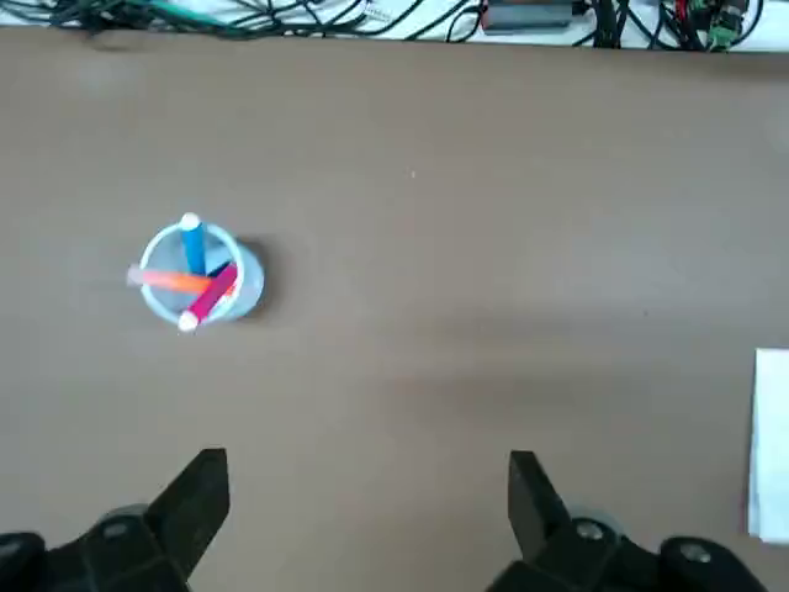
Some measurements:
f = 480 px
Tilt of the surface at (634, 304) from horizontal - 0 deg
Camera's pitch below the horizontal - 87 deg
